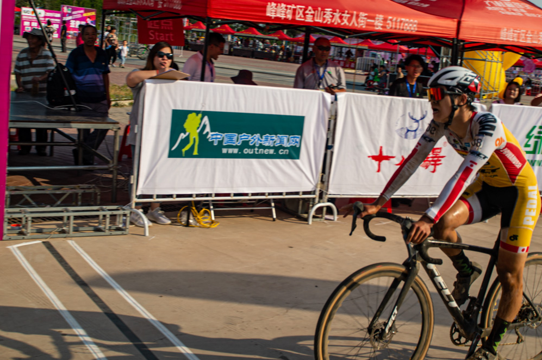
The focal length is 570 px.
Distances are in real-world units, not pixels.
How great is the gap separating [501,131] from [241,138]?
150 inches

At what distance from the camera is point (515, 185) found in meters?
3.63

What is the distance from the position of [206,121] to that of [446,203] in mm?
3894

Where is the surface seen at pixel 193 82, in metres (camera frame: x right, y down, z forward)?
(-0.86, -1.09, 6.37)

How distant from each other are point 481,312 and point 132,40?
38993 mm

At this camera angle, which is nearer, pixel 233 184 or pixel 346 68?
pixel 233 184

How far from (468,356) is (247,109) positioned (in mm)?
4017

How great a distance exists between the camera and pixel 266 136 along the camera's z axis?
7.00 m

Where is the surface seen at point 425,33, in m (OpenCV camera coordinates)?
(2.50, -2.37, 9.25)

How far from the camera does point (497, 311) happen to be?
12.3 ft

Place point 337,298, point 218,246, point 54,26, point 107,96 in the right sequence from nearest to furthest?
1. point 337,298
2. point 218,246
3. point 107,96
4. point 54,26

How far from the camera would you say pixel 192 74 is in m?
8.15

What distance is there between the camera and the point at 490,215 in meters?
3.85

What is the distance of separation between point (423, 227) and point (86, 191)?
4868 mm

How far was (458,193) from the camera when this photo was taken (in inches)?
127

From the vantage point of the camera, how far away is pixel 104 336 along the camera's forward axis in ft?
13.1

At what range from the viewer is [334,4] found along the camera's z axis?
8.43 meters

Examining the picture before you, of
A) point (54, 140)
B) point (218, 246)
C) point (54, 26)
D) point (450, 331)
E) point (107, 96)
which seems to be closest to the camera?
point (450, 331)

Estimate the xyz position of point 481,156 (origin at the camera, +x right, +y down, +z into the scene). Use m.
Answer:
(1.22, -0.14, 3.33)

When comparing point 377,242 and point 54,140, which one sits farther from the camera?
point 54,140

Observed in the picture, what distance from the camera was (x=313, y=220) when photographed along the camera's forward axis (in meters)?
7.58

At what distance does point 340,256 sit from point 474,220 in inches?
103

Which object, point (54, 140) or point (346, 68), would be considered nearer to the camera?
point (54, 140)
